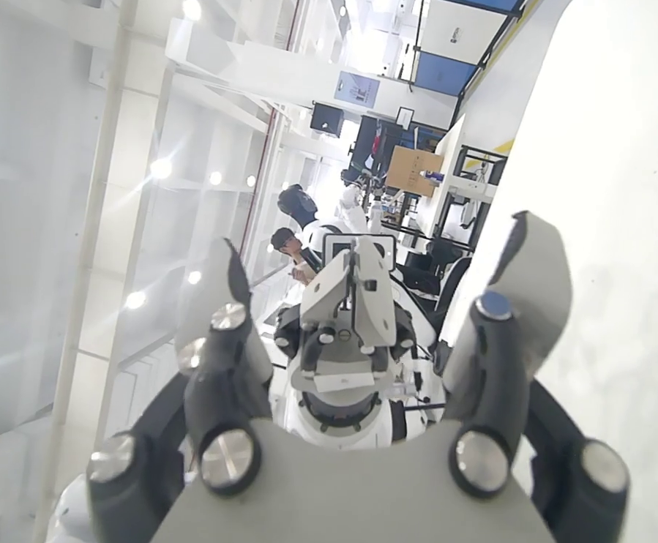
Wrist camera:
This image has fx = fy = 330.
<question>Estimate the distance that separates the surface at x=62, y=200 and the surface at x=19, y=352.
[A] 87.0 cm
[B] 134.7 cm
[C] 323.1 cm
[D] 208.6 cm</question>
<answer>B</answer>
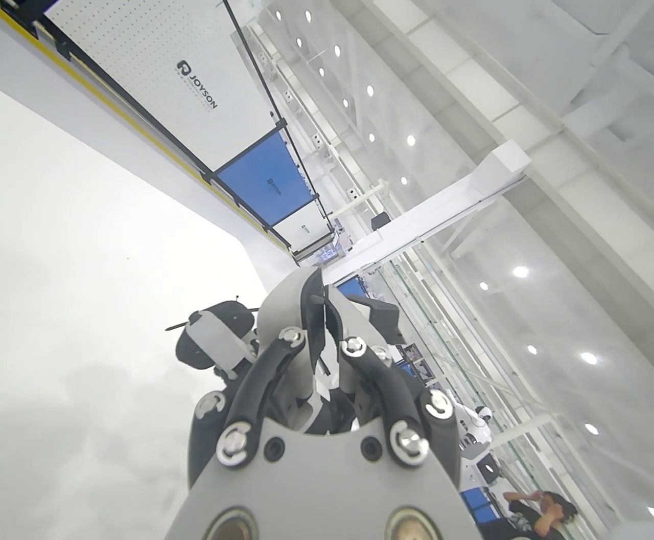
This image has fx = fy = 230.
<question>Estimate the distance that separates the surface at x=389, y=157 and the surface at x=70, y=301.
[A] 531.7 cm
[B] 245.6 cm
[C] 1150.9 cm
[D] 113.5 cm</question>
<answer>A</answer>
